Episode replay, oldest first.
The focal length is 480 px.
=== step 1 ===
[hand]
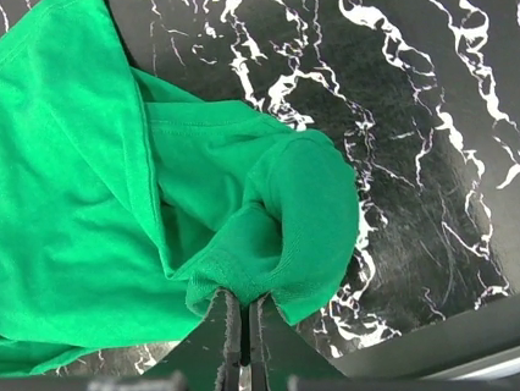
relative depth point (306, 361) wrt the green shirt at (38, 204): -0.296 m
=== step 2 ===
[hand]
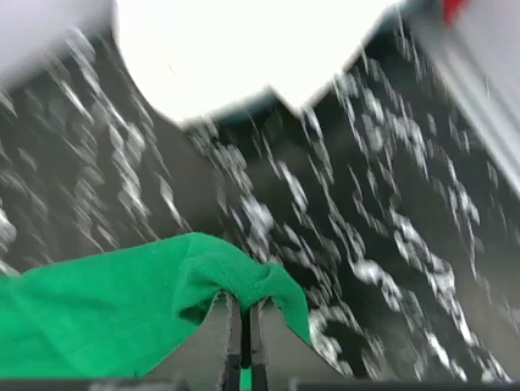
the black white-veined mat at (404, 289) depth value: 0.504 m
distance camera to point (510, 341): 0.471 m
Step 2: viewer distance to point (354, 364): 0.494 m
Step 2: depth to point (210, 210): 0.568 m
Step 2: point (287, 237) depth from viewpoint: 0.542 m
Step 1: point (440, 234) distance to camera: 0.353 m
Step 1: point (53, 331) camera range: 0.345 m
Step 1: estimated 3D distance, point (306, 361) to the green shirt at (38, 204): 0.351 m
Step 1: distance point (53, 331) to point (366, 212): 0.251 m
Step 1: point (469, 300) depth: 0.347 m
